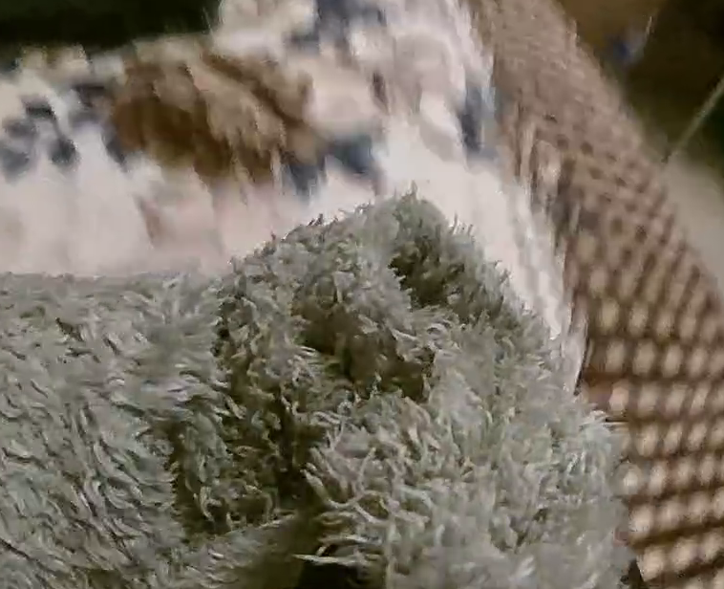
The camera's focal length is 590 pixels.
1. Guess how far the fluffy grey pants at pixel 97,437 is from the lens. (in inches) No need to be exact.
7
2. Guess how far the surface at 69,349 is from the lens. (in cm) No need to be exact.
20
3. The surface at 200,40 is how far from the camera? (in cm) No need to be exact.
47
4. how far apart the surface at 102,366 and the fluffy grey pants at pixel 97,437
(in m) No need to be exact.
0.03
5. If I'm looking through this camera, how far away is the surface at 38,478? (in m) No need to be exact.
0.17
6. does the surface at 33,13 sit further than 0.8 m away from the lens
No
